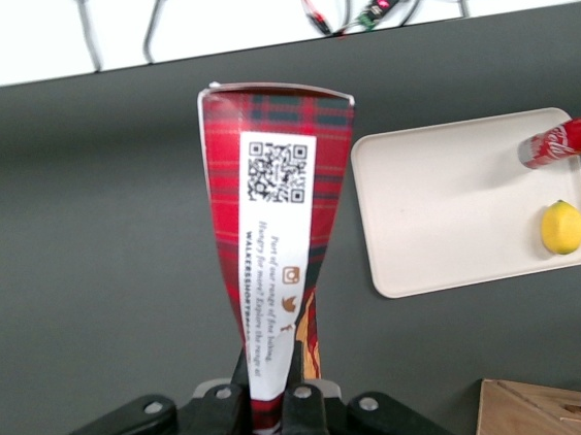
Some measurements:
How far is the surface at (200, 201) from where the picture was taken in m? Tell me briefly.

The surface at (200, 201) sits about 0.649 m away.

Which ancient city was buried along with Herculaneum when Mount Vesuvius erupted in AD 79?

Pompeii

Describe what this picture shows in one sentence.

A dark gripper holds a red tartan box with a QR code on its white label, beside a pale tray carrying a red Coca-Cola can and a lemon.

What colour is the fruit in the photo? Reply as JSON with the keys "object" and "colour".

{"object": "fruit", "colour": "yellow"}

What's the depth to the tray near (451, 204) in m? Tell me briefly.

Approximately 0.649 m.

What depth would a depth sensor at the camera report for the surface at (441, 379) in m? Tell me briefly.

It's 0.629 m away.

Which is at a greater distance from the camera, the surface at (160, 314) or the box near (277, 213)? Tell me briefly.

The surface at (160, 314) is farther.

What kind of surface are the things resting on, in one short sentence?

They are on a plain dark grey surface.

